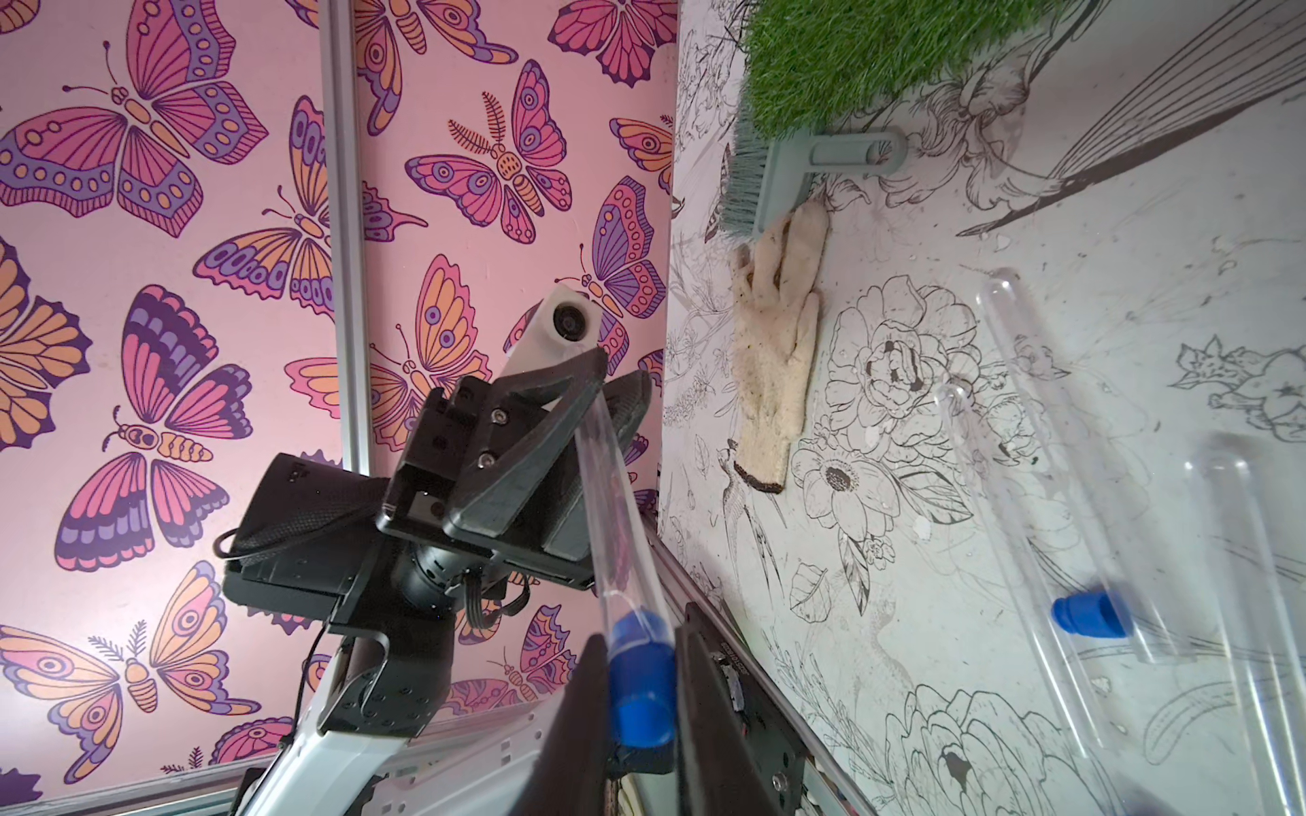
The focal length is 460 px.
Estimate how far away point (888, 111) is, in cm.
27.7
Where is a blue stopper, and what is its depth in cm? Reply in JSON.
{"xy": [1085, 616], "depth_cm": 17.8}
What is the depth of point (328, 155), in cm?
52.2
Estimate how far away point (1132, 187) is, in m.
0.174
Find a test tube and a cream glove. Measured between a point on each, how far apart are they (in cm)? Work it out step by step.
Test tube: pixel (641, 641), depth ≈ 9.1 cm
Cream glove: pixel (777, 304), depth ≈ 36.3 cm
Gap across the image ≈ 15.8 cm
Depth gap = 36.3 - 9.1 = 27.2 cm
Distance = sqrt(gap across the image^2 + depth gap^2) = sqrt(15.8^2 + 27.2^2) = 31.5 cm
